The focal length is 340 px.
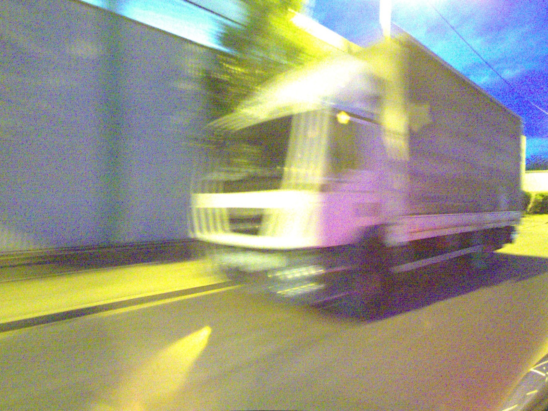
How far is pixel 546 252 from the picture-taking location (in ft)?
34.5

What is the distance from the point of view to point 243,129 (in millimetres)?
4874

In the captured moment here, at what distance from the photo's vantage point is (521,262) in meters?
8.68

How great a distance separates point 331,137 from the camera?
4377 millimetres

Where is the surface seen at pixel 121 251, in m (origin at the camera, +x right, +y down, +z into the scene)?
(-3.75, 1.08, 8.30)

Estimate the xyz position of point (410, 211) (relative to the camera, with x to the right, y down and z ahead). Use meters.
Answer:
(1.98, 0.09, 4.99)

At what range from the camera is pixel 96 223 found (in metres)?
8.43

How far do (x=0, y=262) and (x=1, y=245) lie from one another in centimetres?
71

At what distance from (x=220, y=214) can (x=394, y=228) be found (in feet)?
8.27

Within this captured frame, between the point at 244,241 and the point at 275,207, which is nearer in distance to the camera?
the point at 275,207

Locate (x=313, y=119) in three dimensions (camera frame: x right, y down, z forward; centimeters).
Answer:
(44, -93, 382)

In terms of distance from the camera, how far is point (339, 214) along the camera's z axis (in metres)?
4.11

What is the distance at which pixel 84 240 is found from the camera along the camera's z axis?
8.24 metres

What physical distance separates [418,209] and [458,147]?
2.02m

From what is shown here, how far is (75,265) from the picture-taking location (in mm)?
6875

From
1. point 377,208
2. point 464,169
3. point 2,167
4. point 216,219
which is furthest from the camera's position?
point 2,167

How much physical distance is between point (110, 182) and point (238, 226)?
544cm

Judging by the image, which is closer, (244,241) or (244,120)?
(244,241)

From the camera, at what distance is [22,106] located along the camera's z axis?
24.1 feet

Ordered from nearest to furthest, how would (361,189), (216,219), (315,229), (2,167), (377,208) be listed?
(315,229) → (361,189) → (377,208) → (216,219) → (2,167)

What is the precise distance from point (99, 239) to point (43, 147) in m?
2.42

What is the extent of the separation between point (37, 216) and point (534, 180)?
46.3 m

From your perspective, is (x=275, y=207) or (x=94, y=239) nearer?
(x=275, y=207)
